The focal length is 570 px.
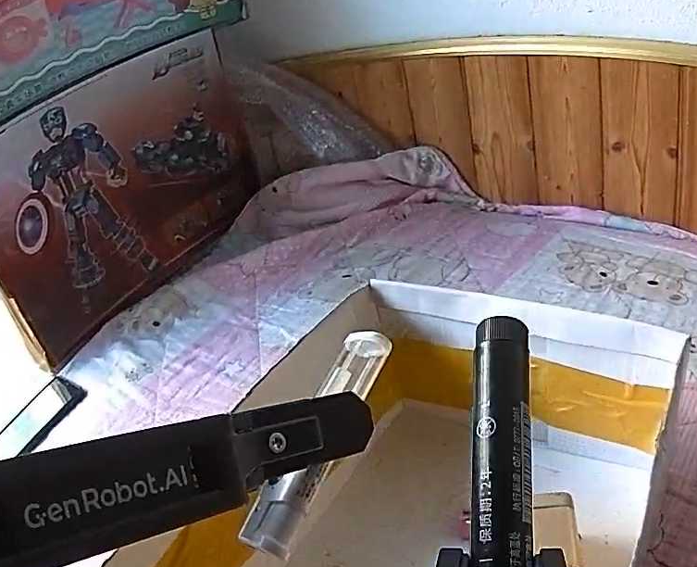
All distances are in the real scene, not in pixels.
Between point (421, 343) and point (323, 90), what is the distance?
0.571 meters

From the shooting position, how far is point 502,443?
115 mm

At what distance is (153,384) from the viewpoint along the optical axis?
0.599 m

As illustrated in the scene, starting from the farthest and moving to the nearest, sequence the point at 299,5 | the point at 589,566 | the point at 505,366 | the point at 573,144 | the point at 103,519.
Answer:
1. the point at 299,5
2. the point at 573,144
3. the point at 589,566
4. the point at 505,366
5. the point at 103,519

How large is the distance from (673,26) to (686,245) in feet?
0.839

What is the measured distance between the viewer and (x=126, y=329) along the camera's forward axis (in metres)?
0.721

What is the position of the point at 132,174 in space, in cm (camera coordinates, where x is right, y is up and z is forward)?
(-31.6, 16.7, 77.7)

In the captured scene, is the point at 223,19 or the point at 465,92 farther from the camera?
the point at 223,19

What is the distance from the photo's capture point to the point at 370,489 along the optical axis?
0.389 m

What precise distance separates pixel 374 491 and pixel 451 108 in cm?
52.8

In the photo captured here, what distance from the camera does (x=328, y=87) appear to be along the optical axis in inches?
33.47

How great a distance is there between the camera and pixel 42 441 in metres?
0.577

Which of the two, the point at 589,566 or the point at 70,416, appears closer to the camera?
the point at 589,566

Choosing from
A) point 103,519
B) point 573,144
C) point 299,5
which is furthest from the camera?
point 299,5

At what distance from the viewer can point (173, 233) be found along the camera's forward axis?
2.770 feet

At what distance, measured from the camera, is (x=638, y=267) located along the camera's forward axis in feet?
1.805

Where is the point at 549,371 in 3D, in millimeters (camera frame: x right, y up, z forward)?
(127, -54, 343)

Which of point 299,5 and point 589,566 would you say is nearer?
point 589,566

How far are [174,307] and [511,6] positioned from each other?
547 mm

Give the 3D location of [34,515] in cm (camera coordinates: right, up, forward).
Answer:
(-5.2, -3.2, 7.6)

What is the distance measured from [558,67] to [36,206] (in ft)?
2.163

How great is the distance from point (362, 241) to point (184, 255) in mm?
294

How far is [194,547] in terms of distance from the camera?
0.291m
